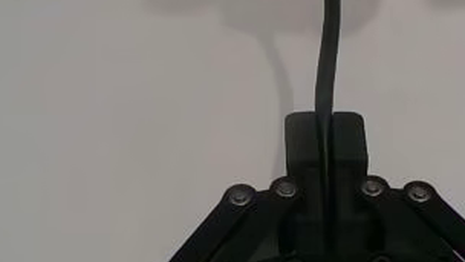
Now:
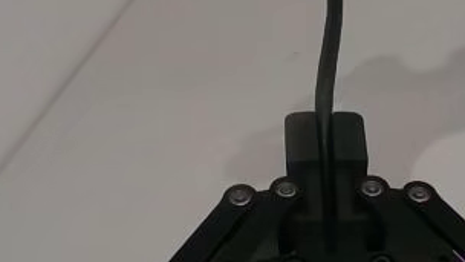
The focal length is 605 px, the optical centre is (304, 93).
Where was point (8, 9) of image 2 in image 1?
out of view
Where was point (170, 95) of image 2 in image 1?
out of view
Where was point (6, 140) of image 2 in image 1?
out of view
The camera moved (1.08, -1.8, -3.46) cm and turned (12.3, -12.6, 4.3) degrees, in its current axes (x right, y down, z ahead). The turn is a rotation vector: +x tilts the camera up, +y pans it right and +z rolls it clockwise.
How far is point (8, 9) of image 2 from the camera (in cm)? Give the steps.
Match in image 1: out of view, so can't triangulate
Depth by eye ~ 57.5 cm
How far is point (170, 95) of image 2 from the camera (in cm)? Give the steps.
Match in image 1: out of view, so can't triangulate
Depth by eye ~ 51.2 cm
